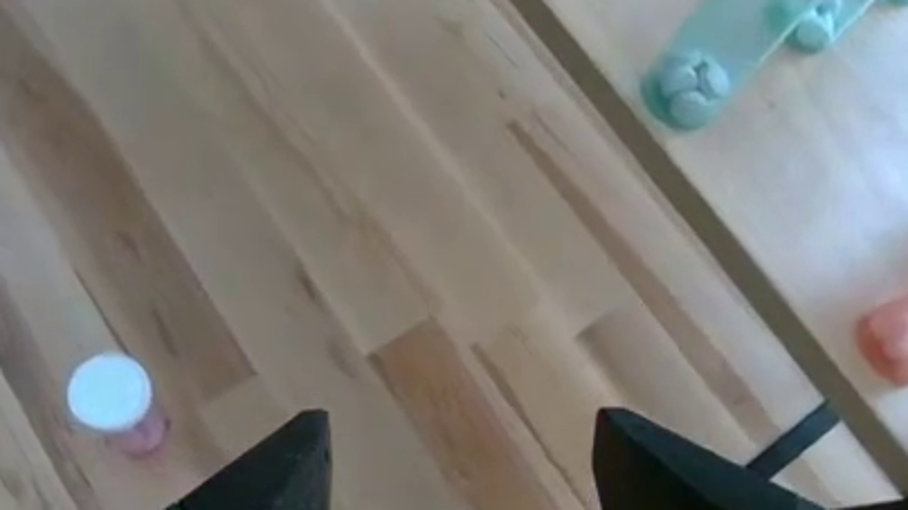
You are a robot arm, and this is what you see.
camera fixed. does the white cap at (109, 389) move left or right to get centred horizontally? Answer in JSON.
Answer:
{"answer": "right"}
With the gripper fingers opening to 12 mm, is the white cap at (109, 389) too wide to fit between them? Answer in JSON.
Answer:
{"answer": true}
